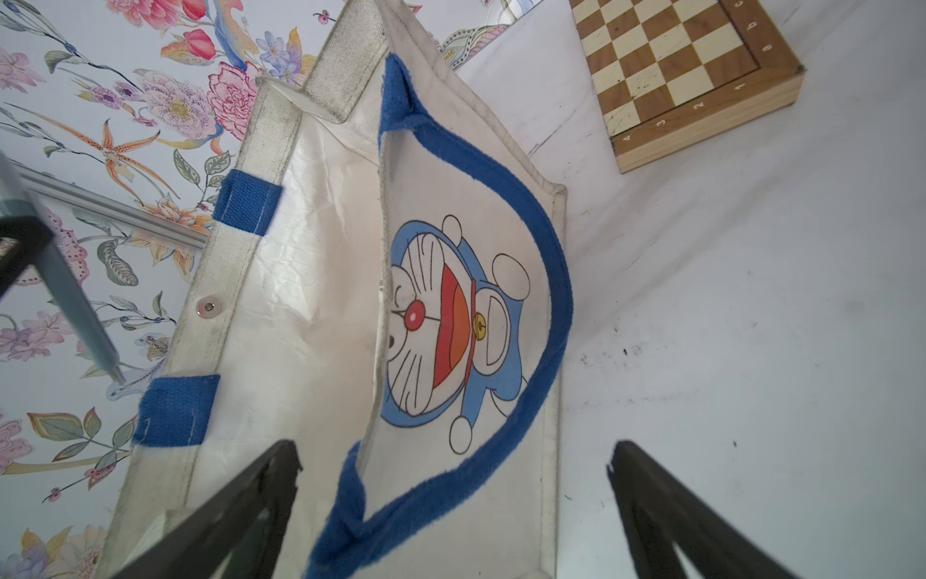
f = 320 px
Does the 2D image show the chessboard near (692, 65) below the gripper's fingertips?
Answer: No.
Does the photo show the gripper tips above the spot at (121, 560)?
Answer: Yes.
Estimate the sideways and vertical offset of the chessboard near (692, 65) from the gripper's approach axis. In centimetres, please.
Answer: It's 19.5 cm right and 11.5 cm up in the gripper's frame.
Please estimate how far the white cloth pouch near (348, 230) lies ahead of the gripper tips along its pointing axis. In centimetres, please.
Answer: 21.2 cm in the pointing direction.
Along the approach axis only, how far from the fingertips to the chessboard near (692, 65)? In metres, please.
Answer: Approx. 0.249 m.
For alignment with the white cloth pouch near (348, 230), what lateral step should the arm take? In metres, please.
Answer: My estimate is 0.094 m left.
